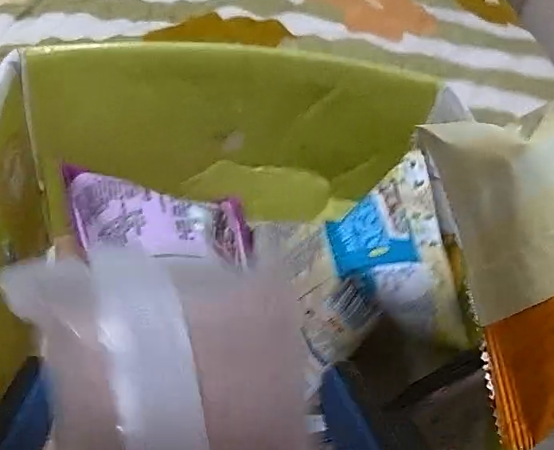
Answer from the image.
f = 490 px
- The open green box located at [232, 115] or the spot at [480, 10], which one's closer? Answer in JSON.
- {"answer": "open green box located at [232, 115]"}
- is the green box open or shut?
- the green box is open.
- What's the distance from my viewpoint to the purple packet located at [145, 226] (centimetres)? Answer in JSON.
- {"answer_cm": 20.9}
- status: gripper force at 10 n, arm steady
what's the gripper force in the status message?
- the gripper force is 10 n.
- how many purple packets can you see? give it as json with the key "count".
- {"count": 1}
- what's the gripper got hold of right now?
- it looks like it's holding a pale pinkish packet with a whitish strip down the middle.
